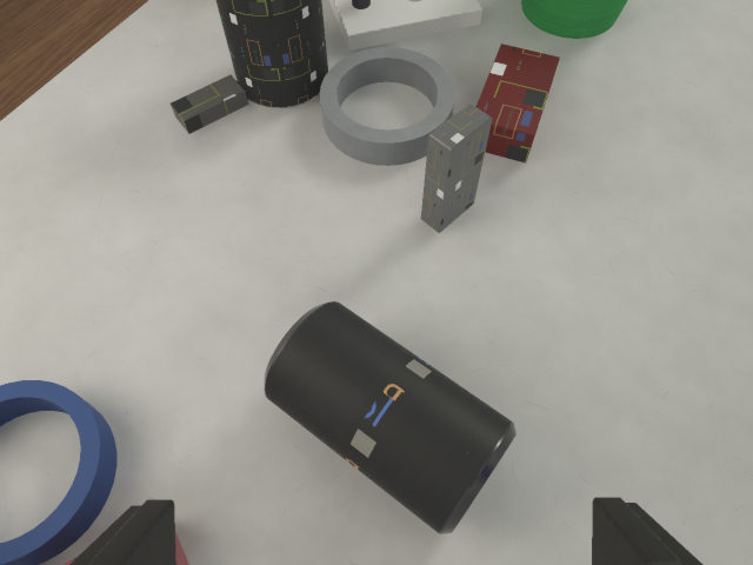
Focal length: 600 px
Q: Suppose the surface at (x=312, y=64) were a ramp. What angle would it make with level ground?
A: 90 degrees
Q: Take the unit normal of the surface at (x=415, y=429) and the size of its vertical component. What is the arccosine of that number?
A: 12 degrees
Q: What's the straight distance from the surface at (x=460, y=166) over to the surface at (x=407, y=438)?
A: 0.171m
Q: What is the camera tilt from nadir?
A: 30 degrees
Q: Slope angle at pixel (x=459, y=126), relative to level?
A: 0 degrees
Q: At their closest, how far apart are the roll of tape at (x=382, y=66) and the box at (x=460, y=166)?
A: 0.038m
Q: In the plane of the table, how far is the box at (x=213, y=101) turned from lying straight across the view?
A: 36 degrees
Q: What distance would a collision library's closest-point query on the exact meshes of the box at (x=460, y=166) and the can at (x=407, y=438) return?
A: 0.098m
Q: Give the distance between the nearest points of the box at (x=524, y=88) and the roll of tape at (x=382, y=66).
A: 0.017m
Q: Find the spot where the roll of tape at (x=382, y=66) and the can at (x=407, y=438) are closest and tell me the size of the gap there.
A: 0.139m
